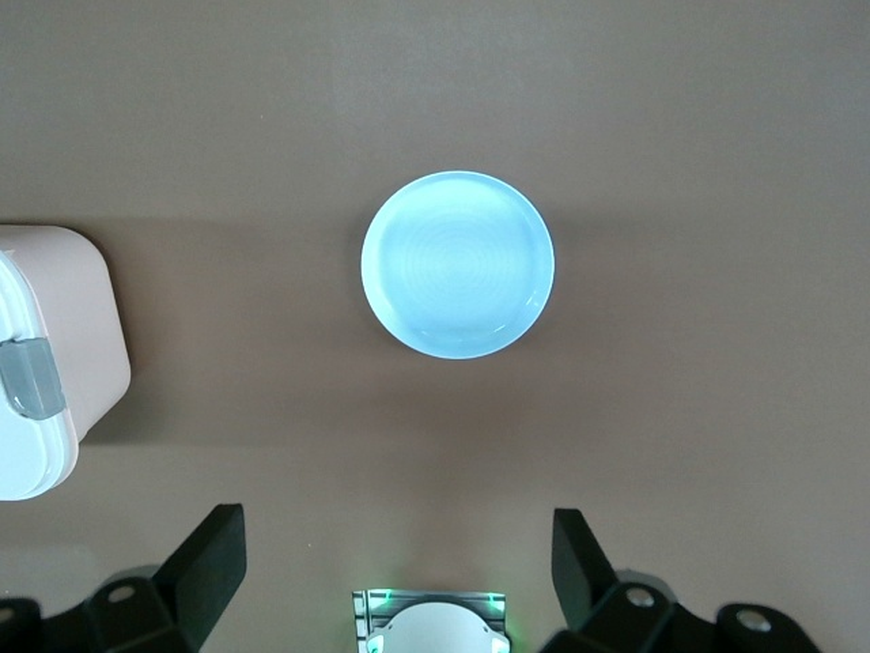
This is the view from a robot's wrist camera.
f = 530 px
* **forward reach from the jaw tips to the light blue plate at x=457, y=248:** 361 millimeters.
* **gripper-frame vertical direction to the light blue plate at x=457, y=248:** Up.
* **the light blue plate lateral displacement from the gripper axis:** 32 millimeters to the right.
